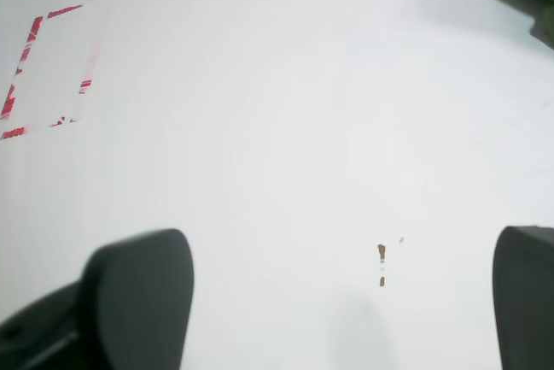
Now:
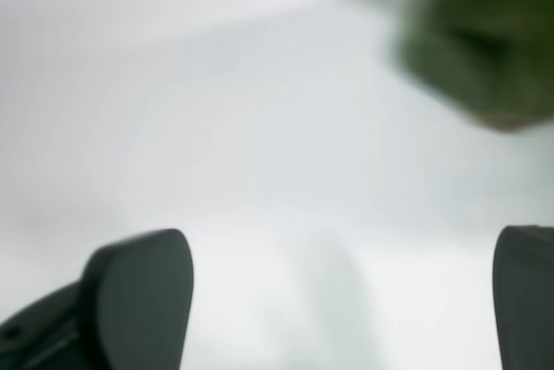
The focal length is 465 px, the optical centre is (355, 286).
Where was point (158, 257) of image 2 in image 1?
on the gripper
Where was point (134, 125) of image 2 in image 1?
out of view
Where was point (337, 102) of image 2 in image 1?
out of view
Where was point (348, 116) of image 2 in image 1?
out of view
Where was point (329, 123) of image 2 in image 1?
out of view
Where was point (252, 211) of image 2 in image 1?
out of view
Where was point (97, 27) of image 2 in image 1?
out of view
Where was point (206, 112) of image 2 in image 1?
out of view
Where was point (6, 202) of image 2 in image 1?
out of view
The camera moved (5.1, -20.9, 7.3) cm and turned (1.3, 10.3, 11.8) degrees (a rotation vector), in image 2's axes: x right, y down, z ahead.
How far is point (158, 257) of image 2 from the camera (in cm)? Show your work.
Same point in image 1: it moves with the camera, so can't triangulate
Estimated depth ≈ 9.2 cm
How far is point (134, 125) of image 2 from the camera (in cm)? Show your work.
Same point in image 1: out of view, so can't triangulate
Estimated depth ≈ 30.8 cm
